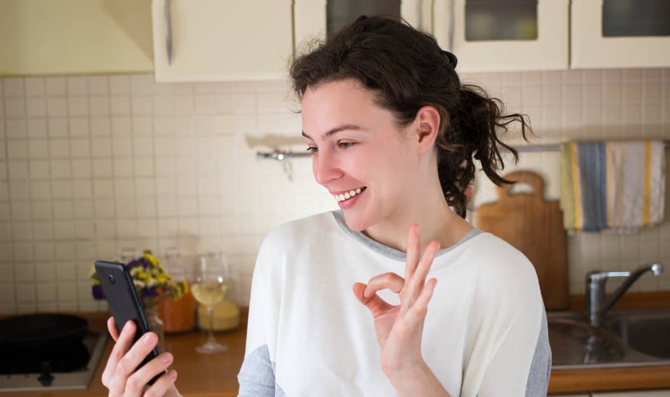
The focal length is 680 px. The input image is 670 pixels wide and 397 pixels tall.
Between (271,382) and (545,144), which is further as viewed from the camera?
(545,144)

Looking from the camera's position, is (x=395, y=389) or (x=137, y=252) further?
(x=137, y=252)

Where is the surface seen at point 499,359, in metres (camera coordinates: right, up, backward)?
(0.26, -0.25, -1.06)

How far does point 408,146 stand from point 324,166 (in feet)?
0.48

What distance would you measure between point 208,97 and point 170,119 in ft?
0.47

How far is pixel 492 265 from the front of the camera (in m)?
1.10

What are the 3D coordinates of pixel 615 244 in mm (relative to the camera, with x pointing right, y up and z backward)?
(965, -159, -2338)

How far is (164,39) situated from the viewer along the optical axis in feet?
6.00

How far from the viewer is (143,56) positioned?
84.1 inches

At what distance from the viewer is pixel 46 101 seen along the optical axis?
86.3 inches

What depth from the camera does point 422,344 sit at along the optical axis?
1110mm

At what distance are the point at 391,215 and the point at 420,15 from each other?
864 millimetres

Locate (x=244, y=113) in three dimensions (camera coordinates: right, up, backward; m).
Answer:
(-0.30, 0.28, -2.23)

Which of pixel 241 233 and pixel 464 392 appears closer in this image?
pixel 464 392

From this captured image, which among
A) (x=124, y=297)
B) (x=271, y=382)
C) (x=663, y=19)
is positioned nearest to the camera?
(x=124, y=297)

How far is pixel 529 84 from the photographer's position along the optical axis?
2.27 m

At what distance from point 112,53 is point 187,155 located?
1.28 feet

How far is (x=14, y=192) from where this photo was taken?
7.27 ft

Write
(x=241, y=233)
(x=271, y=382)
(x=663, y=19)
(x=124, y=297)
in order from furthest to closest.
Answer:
(x=241, y=233), (x=663, y=19), (x=271, y=382), (x=124, y=297)

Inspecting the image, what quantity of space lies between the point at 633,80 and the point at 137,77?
1.64 meters

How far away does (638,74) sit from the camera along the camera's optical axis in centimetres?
228

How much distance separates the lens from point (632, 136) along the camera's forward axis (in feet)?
7.54

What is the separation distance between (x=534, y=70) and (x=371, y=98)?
3.80 feet
